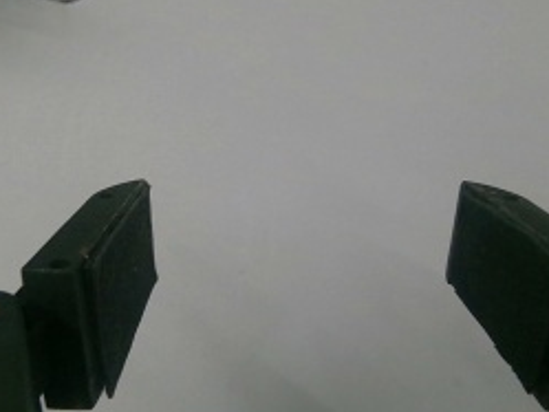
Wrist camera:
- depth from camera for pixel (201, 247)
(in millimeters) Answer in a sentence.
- The depth of pixel (201, 247) is 185 millimeters.
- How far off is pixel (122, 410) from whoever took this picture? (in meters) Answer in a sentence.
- The depth of pixel (122, 410) is 0.144 meters.
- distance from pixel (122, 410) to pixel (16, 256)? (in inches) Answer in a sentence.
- Measured point to point, pixel (122, 410) and pixel (16, 256) are 3.3 inches apart.
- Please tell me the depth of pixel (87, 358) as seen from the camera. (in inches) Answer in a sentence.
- Pixel (87, 358) has a depth from the camera of 2.8 inches.
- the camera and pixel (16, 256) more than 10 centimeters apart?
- Yes.
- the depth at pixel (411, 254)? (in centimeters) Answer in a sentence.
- Pixel (411, 254) has a depth from the camera of 17.4 centimeters.
